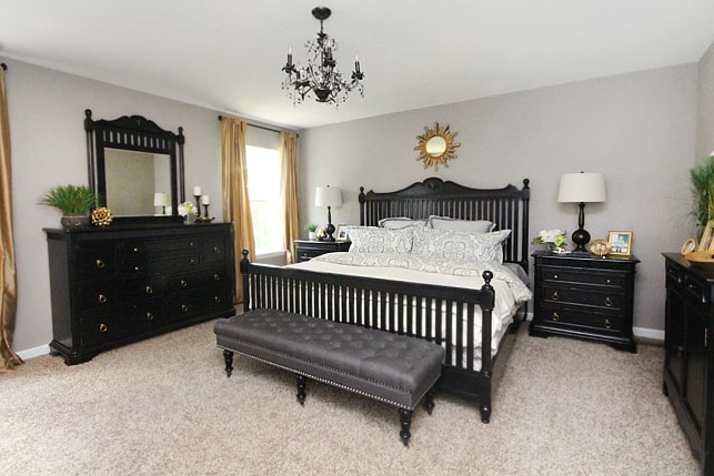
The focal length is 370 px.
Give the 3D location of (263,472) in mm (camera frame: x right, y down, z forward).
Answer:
(-463, 1159, 1843)

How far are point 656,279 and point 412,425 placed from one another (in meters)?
2.97

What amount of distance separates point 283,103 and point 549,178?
10.3ft

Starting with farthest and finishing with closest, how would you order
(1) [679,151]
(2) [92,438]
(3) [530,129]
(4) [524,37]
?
(3) [530,129]
(1) [679,151]
(4) [524,37]
(2) [92,438]

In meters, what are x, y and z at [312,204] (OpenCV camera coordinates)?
(-0.70, -0.53, 5.80)

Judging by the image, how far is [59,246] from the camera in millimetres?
3186

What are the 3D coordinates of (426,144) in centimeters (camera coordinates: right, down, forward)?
(88, -118, 464)

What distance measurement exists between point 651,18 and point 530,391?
2685mm

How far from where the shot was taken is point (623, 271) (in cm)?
329

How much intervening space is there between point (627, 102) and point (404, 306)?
3.05 meters

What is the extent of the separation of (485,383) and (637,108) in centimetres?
311

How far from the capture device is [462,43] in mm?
2842

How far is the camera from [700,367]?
181cm

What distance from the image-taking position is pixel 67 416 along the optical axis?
7.67ft

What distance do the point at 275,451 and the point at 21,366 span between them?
2583 millimetres

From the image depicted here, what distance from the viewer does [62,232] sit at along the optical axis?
309 cm

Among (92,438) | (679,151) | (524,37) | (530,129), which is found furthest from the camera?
(530,129)

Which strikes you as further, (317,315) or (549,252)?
(549,252)

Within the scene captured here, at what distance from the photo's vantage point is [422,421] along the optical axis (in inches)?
88.4

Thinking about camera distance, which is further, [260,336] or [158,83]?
[158,83]

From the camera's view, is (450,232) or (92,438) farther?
(450,232)

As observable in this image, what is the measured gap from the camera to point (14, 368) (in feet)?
9.90

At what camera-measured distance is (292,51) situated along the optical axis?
2.95m
